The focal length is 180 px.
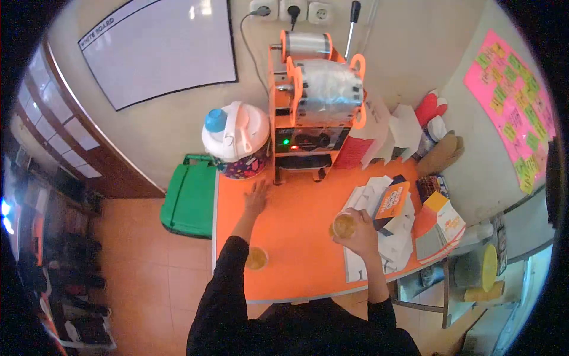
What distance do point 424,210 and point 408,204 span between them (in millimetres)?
109

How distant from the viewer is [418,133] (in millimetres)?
623

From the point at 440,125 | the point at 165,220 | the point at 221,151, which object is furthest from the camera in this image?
the point at 165,220

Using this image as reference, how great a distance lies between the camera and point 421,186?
73.2 centimetres

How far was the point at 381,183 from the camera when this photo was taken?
76.9 cm

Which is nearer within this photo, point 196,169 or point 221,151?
point 221,151

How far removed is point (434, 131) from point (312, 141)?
2.387 ft

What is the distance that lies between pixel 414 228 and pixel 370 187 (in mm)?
297

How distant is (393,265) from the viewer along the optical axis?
610 mm

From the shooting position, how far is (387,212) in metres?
0.58

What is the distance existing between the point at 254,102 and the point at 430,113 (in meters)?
0.87

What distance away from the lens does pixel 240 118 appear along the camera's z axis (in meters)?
0.59

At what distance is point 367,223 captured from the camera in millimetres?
431

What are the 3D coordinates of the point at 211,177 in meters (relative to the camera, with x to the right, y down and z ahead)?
(-0.400, -0.024, 0.975)

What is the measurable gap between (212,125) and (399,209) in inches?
28.32

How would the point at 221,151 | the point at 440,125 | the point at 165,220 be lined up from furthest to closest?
1. the point at 165,220
2. the point at 440,125
3. the point at 221,151

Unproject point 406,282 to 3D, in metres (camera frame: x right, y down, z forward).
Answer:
(1.106, 0.900, 1.157)

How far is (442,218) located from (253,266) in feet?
2.45

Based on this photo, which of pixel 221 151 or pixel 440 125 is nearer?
pixel 221 151

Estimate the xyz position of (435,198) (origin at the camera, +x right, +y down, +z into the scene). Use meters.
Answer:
(0.638, 0.069, 0.559)

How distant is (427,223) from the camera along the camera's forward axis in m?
0.58

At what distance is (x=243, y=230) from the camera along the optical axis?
20.72 inches
